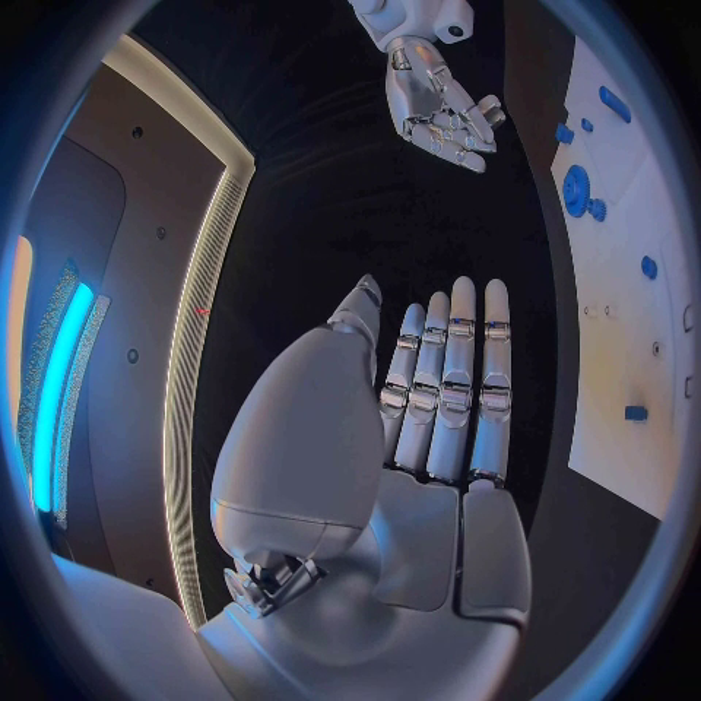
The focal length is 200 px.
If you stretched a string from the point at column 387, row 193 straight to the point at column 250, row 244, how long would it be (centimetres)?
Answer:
87.2
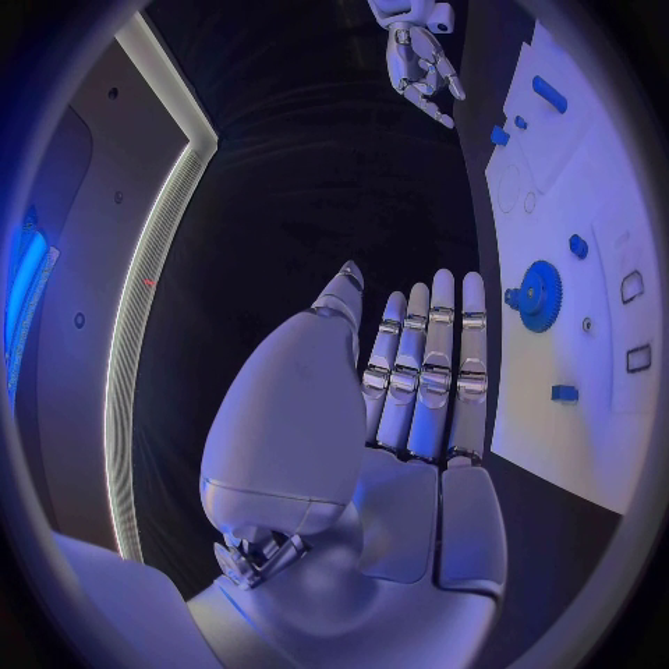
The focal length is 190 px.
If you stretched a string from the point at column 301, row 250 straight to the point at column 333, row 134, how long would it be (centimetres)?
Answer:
68.2
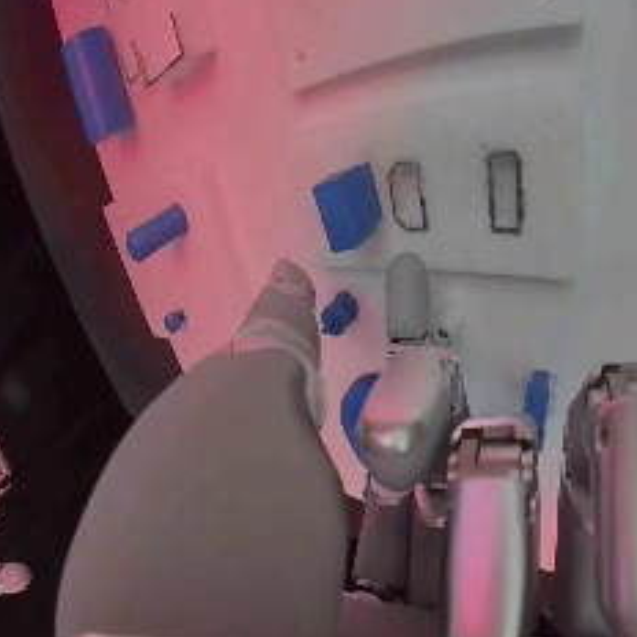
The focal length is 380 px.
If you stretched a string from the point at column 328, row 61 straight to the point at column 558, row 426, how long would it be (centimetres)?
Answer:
16.1
